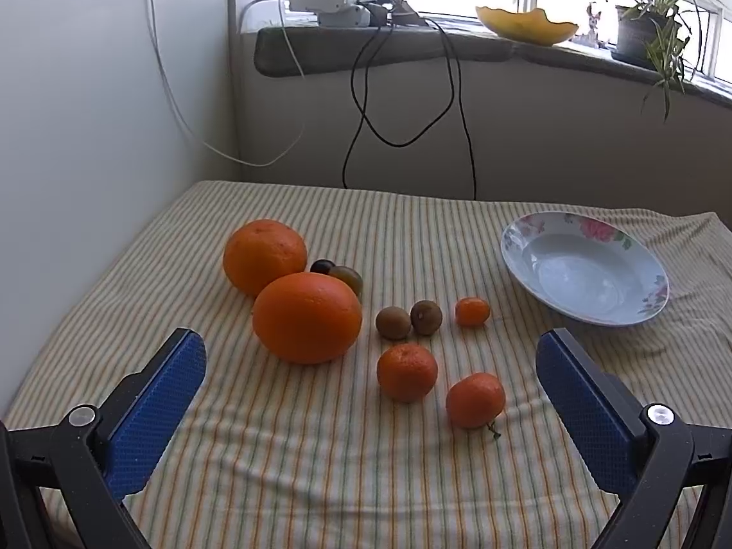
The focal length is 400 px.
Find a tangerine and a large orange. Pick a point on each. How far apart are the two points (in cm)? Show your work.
Tangerine: pixel (405, 371), depth ≈ 23.1 cm
Large orange: pixel (305, 316), depth ≈ 24.6 cm
Offset in the image plane ≈ 7.1 cm
Depth offset = 24.6 - 23.1 = 1.5 cm
Total distance = √(offset in the image plane² + depth offset²) = √(7.1² + 1.5²) = 7.3 cm
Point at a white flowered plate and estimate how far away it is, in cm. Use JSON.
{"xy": [576, 264], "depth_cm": 36.8}
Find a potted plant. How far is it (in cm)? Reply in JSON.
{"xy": [655, 31], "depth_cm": 48.2}
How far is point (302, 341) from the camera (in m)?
0.247
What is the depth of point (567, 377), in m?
0.083
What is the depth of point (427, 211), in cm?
46.3
